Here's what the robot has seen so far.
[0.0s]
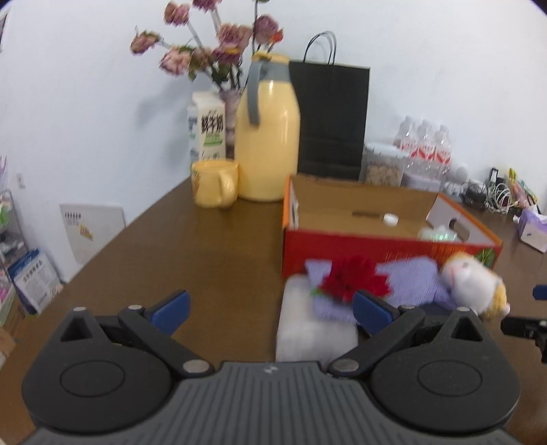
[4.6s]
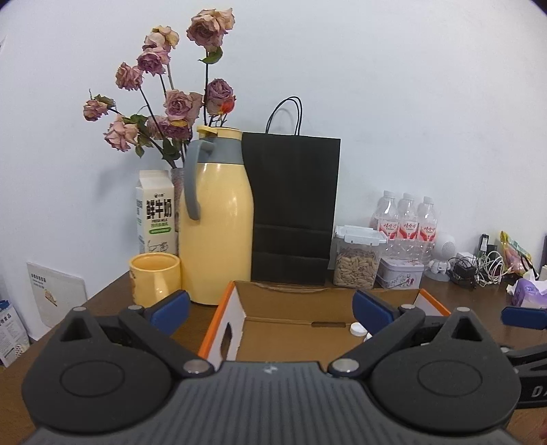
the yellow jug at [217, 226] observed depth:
41 centimeters
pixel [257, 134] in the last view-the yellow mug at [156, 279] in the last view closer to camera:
The yellow mug at [156, 279] in the last view
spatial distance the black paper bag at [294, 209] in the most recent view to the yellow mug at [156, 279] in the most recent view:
32 centimeters
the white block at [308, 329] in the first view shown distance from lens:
18 centimeters
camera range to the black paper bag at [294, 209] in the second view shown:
55 centimeters
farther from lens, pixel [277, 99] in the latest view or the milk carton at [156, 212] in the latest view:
Pixel [277, 99] in the latest view
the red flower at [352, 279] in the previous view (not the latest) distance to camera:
19 centimeters
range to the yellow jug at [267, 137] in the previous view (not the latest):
48 centimeters
